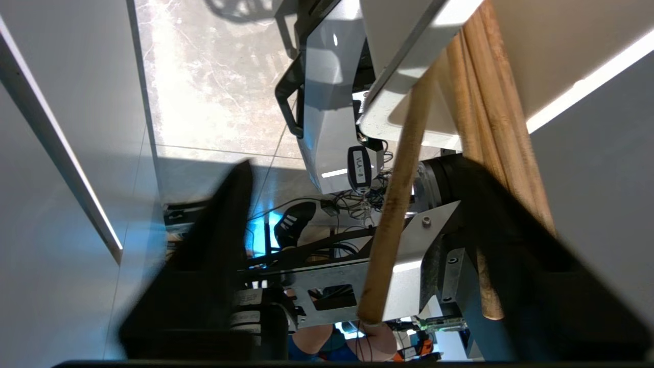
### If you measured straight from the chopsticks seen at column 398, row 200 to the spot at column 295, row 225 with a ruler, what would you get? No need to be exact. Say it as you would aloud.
one hundred forty-seven centimetres

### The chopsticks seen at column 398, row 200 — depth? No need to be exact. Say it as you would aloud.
nine centimetres

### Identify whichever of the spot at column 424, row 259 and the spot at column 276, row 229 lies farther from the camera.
the spot at column 276, row 229

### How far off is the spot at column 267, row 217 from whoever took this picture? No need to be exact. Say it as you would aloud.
one hundred fifty-seven centimetres

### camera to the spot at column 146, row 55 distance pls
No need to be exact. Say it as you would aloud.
seventy-one centimetres

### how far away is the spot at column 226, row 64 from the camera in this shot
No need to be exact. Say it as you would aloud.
seventy-seven centimetres

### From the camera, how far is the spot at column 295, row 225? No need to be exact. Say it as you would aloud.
one hundred fifty-five centimetres

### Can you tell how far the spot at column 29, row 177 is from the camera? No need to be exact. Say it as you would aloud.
thirty centimetres

